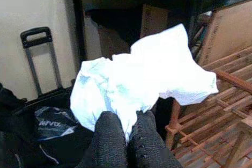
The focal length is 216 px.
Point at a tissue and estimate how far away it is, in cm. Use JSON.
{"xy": [141, 82], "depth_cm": 10.3}
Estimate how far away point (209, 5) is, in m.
0.51
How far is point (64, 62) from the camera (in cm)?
117.5
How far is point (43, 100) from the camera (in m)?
0.94
